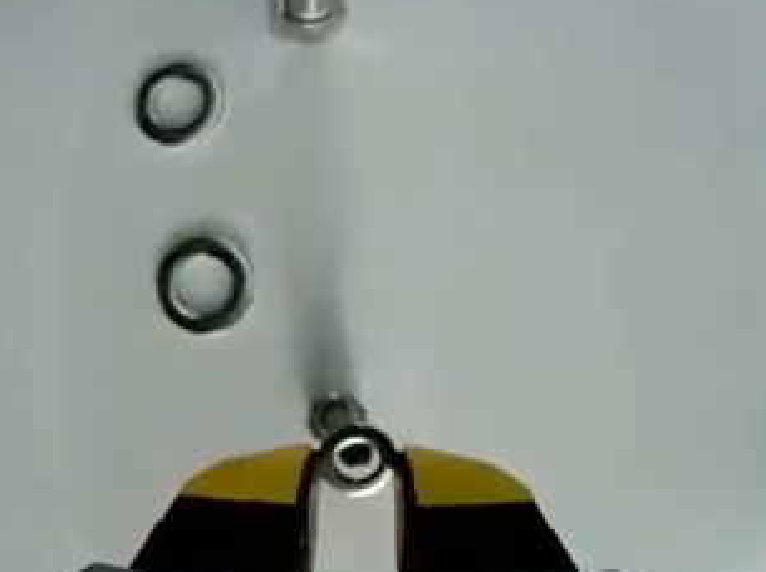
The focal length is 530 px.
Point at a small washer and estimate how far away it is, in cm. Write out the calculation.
Position in the image: (199, 252)
Opposite edges: (203, 237), (203, 332)
Apparent size = 332 - 237 = 95 px
Physical size: about 3.4 cm
Depth = focal length * physical size / apparent size = 530 * 3.4 / 95 = 19.0 cm
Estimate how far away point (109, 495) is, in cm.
16.7
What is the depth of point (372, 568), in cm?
17.0
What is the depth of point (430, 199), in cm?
20.3
